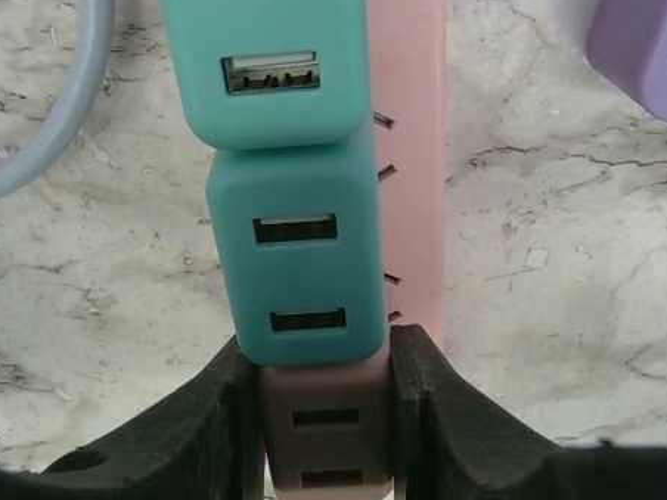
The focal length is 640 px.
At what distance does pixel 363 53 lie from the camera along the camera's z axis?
83 mm

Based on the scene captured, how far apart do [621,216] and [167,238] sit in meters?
0.13

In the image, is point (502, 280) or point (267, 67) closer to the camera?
point (267, 67)

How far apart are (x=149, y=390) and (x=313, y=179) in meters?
0.15

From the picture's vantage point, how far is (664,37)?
4.85 inches

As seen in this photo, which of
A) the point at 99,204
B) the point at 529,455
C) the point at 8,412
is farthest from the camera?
the point at 8,412

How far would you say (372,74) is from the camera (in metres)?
0.13

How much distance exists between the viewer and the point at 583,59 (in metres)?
0.16

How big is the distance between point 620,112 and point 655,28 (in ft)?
0.14

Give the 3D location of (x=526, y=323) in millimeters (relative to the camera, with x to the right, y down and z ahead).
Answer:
(62, 24, 204)

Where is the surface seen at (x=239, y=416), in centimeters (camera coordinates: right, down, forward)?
(-1.6, 2.9, 11.2)

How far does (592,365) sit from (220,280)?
12.8cm

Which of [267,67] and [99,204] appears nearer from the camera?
[267,67]

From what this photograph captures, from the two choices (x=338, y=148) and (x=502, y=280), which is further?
(x=502, y=280)

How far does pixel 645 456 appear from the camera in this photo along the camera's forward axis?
34mm

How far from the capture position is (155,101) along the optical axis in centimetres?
16.1

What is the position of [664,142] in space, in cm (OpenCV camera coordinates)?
(9.0, -2.9, 16.8)

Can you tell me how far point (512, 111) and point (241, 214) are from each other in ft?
0.31

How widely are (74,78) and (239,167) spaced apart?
0.222ft

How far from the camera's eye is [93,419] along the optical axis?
0.23m

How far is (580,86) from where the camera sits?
0.524ft

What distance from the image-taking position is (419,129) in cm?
13.6

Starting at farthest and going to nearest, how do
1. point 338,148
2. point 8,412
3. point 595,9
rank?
point 8,412
point 595,9
point 338,148
